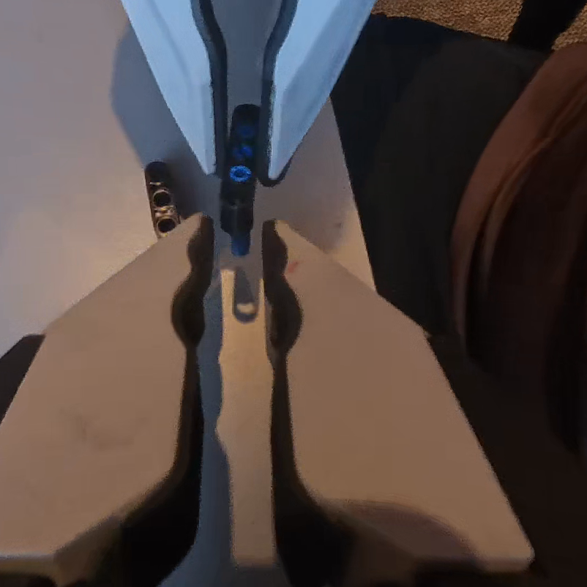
please estimate depth for point (525, 123)
Answer in m.
0.293m
Who's closer to the camera, point (187, 166) or point (244, 136)?
point (244, 136)
Given point (131, 563) and point (244, 264), return the one farther from the camera.
point (244, 264)
